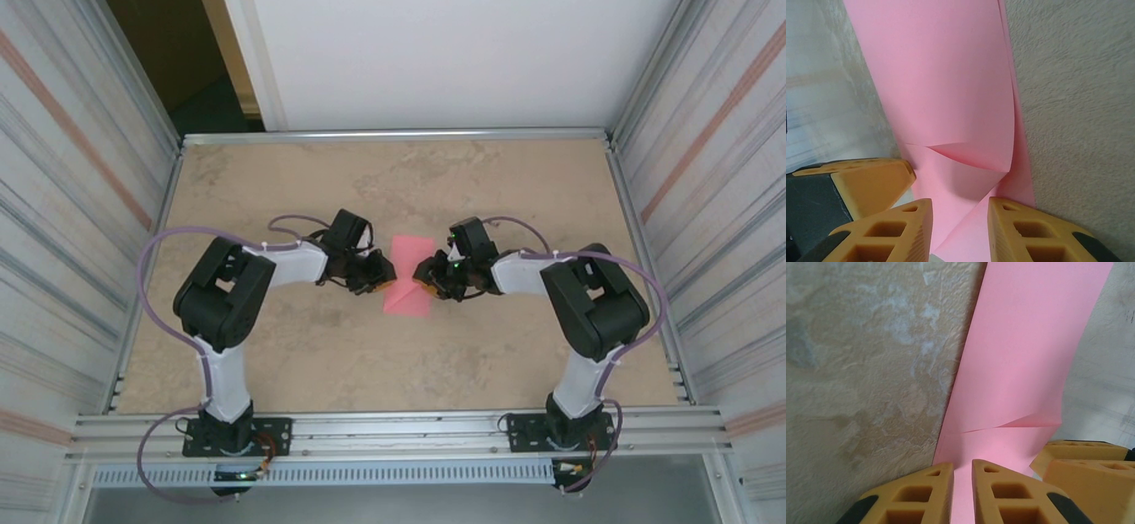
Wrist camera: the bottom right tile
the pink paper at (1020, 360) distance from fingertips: 5.6 cm.
